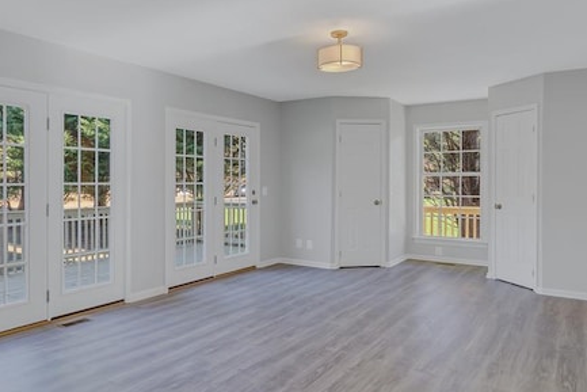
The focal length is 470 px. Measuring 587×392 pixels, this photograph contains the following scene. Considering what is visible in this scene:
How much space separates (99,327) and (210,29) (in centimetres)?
265

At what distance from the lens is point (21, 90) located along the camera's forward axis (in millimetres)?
3665

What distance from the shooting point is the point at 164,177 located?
5.13 m

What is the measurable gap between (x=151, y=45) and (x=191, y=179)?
189cm

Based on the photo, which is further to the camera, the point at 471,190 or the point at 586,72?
the point at 471,190

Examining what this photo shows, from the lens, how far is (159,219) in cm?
507

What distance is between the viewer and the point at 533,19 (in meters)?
3.72

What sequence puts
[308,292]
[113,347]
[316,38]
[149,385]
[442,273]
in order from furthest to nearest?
[442,273] → [308,292] → [316,38] → [113,347] → [149,385]

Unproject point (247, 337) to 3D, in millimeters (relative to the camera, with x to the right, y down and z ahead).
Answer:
(-379, 1132, 3774)

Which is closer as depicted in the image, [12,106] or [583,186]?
[12,106]

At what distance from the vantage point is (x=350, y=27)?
3752 mm

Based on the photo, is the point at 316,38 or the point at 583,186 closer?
the point at 316,38

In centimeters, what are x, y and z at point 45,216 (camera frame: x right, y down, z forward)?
(-216, 18, 389)

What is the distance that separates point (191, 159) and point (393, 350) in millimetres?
3185

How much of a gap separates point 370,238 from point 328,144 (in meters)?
1.48

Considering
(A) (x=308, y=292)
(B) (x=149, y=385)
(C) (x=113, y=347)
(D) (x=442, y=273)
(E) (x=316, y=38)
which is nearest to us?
(B) (x=149, y=385)

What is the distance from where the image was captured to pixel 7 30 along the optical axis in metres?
3.54

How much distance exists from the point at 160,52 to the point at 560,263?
15.8 feet

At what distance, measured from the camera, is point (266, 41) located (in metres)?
4.07

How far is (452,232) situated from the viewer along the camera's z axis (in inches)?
299

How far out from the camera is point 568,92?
547cm

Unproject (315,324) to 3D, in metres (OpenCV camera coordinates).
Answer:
(0.18, 1.12, 4.16)

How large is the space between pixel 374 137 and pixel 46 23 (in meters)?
4.71
